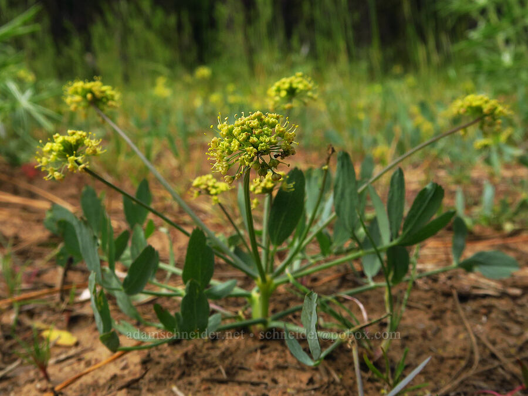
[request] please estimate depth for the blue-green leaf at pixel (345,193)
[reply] 25.2 centimeters from the camera.
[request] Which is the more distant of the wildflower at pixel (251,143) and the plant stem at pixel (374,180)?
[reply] I'd go with the plant stem.
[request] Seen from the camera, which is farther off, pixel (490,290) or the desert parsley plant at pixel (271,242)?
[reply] I'd go with pixel (490,290).
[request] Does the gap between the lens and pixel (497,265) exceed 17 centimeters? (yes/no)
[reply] yes
